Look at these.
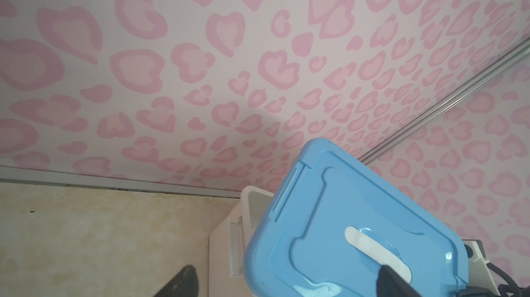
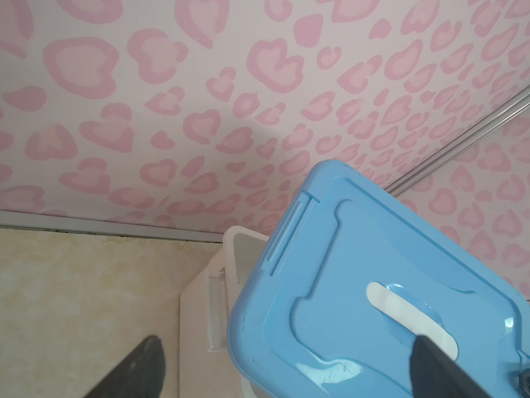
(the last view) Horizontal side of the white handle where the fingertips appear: left
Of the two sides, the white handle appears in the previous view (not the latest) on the right.
